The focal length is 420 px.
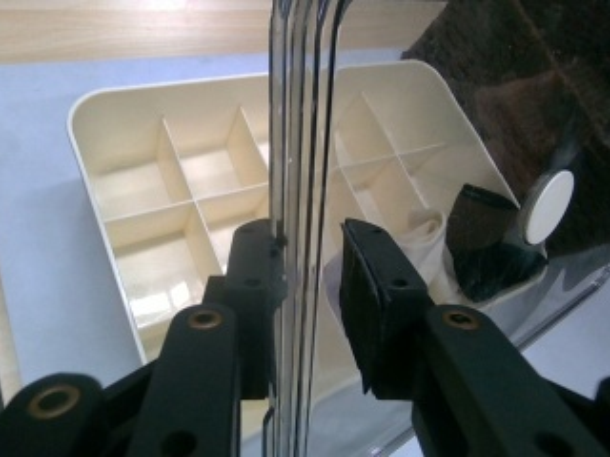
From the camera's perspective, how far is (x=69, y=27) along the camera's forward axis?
33.2cm

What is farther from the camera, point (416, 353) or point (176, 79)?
point (176, 79)

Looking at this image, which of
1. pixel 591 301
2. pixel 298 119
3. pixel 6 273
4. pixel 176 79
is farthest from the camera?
pixel 591 301

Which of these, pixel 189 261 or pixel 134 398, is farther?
pixel 189 261

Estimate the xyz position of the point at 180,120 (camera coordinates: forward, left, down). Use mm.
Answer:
(275, 85, -73)

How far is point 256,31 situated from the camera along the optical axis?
41.4 cm

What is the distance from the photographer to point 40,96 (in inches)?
11.10

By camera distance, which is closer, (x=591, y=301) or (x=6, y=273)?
(x=6, y=273)

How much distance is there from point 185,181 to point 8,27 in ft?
0.717

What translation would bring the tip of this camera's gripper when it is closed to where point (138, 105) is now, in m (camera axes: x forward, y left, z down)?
(0.129, 0.101, -0.082)

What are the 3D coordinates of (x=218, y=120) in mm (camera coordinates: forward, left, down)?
(296, 64, -78)

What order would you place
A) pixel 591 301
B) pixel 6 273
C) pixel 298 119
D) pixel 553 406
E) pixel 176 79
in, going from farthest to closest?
pixel 591 301, pixel 176 79, pixel 6 273, pixel 298 119, pixel 553 406

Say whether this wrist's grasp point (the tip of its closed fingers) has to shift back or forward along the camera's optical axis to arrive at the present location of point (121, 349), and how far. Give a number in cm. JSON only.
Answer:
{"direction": "forward", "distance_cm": 13.1}

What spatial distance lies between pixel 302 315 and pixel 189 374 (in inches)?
1.49

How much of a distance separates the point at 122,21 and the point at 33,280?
0.247 meters

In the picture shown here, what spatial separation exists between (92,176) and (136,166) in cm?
3.1

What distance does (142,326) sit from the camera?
0.252 meters

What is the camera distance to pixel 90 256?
0.842 ft

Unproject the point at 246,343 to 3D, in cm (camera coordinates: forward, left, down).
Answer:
(7.8, 1.1, 2.2)

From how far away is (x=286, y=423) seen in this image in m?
0.107

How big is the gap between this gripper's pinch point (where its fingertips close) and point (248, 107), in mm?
213

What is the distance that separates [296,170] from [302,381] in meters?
0.051

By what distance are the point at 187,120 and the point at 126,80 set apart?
83mm

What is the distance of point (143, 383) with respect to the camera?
66 mm

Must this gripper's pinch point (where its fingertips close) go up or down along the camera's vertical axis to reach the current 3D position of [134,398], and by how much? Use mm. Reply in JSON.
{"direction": "down", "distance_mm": 20}

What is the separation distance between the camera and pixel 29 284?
0.775 ft

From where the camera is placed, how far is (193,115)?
27.6 cm
